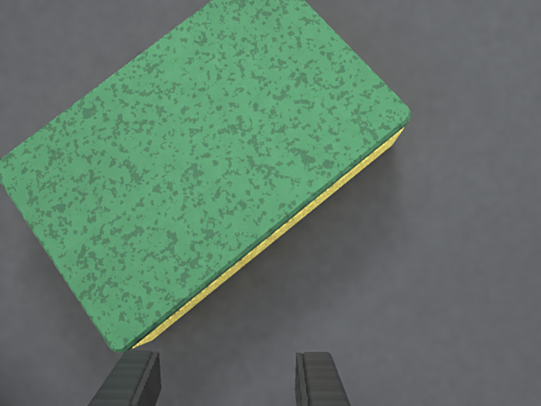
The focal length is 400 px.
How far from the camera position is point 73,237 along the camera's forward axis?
0.120 m

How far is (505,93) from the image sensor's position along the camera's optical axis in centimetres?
14.4

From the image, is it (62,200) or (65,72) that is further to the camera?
(65,72)

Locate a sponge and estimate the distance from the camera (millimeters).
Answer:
(198,159), 122 millimeters

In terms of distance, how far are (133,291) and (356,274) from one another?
2.81 inches

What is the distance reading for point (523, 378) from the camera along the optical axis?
0.126 m

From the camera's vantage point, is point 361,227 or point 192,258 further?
point 361,227

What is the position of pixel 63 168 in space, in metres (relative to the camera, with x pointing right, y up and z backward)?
(-0.064, 0.011, -0.124)

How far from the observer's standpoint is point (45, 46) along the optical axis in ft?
0.528

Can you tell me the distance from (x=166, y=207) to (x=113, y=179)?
0.063 feet

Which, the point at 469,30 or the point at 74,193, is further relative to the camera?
the point at 469,30

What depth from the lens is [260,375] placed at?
0.131 m

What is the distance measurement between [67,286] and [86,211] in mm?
38

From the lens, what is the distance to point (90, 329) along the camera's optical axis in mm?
138

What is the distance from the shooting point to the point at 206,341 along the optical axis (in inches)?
5.30

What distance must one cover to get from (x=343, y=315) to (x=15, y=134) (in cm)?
14.0

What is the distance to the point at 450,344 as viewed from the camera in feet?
0.424

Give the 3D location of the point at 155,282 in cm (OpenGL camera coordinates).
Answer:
(-3.3, -2.3, -11.6)
